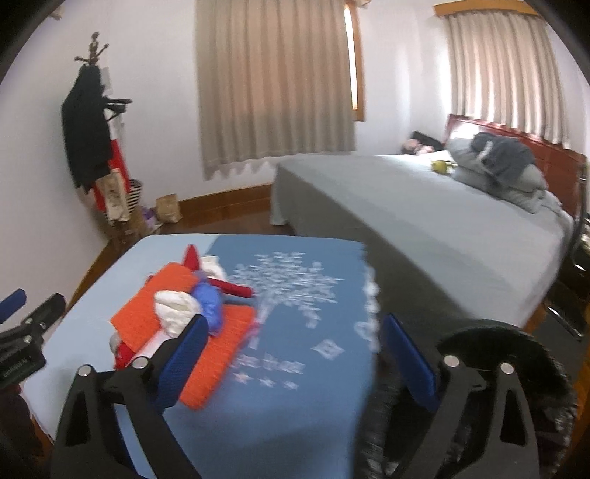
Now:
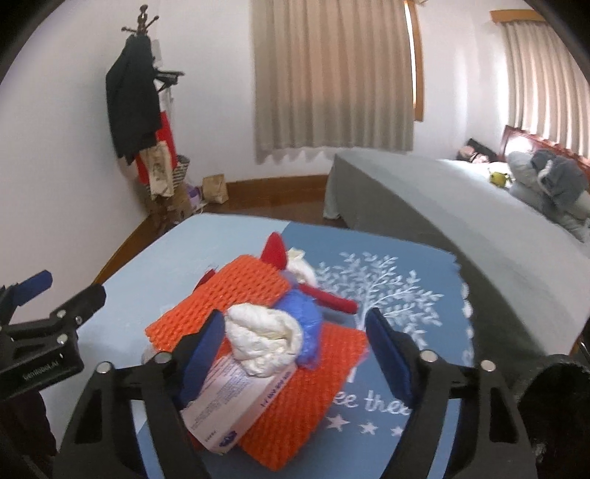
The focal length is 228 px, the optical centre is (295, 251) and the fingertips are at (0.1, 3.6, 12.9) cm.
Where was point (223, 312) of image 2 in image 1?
[153, 297]
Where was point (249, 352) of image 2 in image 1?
[166, 320]
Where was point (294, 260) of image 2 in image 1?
[208, 263]
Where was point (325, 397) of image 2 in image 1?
[226, 355]
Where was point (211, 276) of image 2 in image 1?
[150, 279]
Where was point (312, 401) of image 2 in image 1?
[217, 358]
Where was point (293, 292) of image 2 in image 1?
[201, 284]
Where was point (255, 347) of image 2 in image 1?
[169, 316]
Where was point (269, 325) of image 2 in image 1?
[176, 301]
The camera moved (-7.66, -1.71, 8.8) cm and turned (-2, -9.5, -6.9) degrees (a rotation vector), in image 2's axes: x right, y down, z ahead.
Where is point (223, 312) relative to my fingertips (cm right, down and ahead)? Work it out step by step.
Same point in image 1: (153, 297)
Lens distortion: too large to triangulate
Estimated depth ~ 17.9 cm
Right of the camera ~ -6.0 cm
Down from the camera ~ 5.1 cm
Offset = (right, down, depth) - fingertips = (-6.0, 5.1, 17.9) - (0.1, 3.6, 12.9) = (-6.1, 1.5, 5.0) cm
Between the fingers? no
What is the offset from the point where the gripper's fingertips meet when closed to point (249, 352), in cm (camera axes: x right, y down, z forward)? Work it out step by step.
Same point in image 1: (166, 320)
Lens distortion: large, but it mostly cancels out here
Corrected for the turn = (166, 320) rotated by (2, 9.5, 6.9) degrees = (207, 294)
Parallax in y = 294 - 352 = -58 px
Pixels from centre = 294 - 251 = 43 px
Depth = (focal length * move down - pixels from centre * move ahead) / parallax = (228 * (-1.71) - 43 * 8.8) / (-58) = (-389.88 - 378.4) / (-58) = -768.28 / (-58) = 13.2 cm
Right of the camera ~ -3.0 cm
Down from the camera ~ 6.5 cm
Offset = (right, down, depth) - fingertips = (-3.0, 6.5, 13.2) - (0.1, 3.6, 12.9) = (-3.1, 2.9, 0.3) cm
Between the fingers? no
